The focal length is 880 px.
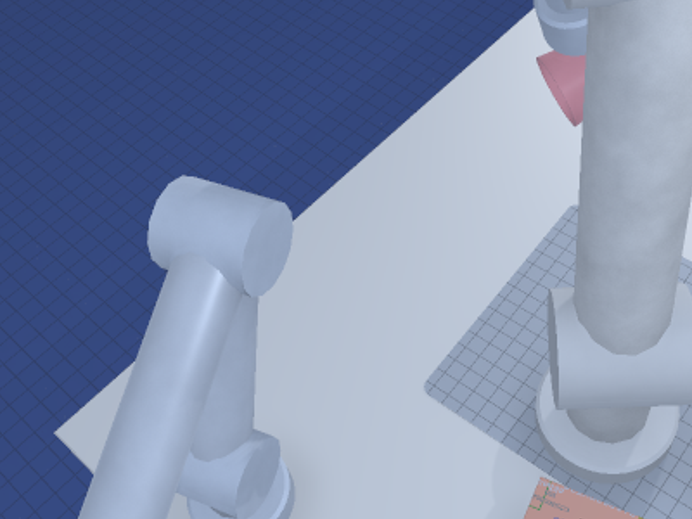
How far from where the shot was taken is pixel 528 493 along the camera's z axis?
874 mm

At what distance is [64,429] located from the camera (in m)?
1.00

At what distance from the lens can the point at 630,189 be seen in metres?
0.60

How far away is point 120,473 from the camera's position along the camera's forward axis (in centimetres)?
65.7

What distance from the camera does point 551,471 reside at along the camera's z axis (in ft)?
2.89
